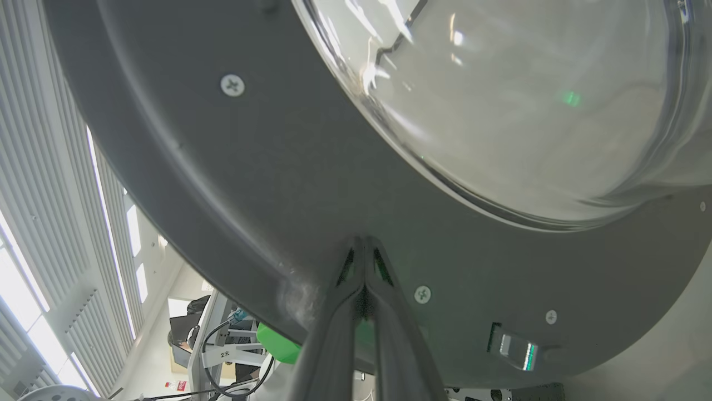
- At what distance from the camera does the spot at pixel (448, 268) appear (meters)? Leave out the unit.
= 0.106
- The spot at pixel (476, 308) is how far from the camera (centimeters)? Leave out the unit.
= 10.9
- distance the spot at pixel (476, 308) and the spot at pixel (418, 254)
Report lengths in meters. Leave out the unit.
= 0.034
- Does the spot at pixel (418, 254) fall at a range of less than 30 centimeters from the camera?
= yes
